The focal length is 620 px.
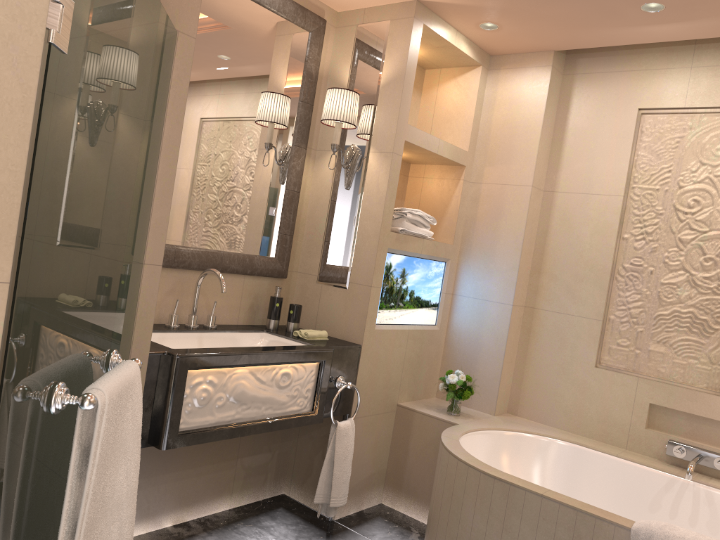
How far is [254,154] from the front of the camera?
2.90 metres

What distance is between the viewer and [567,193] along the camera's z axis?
333 cm

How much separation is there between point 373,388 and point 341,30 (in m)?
1.83

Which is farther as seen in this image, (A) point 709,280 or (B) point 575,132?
(B) point 575,132

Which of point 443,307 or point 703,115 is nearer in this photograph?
point 703,115

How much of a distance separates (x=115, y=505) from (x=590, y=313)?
254 cm

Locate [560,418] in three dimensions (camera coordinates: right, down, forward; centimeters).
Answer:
(105, 77, 326)

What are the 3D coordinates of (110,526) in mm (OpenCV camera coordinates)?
(-543, 559, 1357)

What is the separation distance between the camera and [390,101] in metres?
2.97

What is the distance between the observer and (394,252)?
308 cm

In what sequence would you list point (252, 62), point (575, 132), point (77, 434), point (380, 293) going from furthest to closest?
point (575, 132) → point (380, 293) → point (252, 62) → point (77, 434)

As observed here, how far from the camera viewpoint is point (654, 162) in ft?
10.2

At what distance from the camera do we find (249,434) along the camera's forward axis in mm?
2400

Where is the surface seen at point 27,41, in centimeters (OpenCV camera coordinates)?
(-46, -32, 87)

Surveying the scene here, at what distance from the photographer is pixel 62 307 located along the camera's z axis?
87.4 inches

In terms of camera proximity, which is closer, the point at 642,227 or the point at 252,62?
the point at 252,62

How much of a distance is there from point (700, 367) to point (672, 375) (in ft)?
0.42

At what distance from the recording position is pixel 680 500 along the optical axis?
272cm

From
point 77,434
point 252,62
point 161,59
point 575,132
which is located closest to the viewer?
point 77,434

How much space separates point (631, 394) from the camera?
10.0ft

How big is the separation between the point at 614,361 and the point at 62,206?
8.65 ft

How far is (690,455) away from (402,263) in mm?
1594

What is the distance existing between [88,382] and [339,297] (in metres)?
1.33
